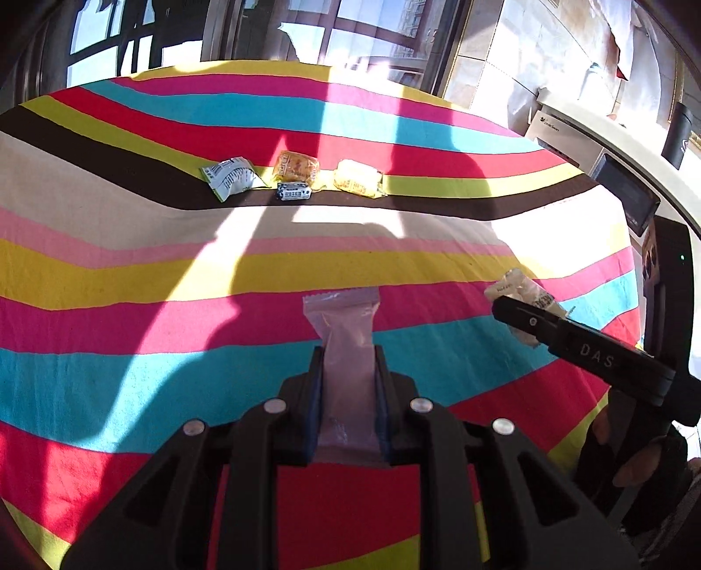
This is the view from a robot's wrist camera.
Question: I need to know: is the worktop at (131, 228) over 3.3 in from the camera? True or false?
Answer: True

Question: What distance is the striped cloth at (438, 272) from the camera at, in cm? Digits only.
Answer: 24.9

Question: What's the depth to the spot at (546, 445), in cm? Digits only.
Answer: 13.4

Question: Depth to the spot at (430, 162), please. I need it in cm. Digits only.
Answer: 40.5

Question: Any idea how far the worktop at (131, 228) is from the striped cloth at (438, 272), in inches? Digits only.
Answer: 12.0

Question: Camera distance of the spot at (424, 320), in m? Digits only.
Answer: 0.199

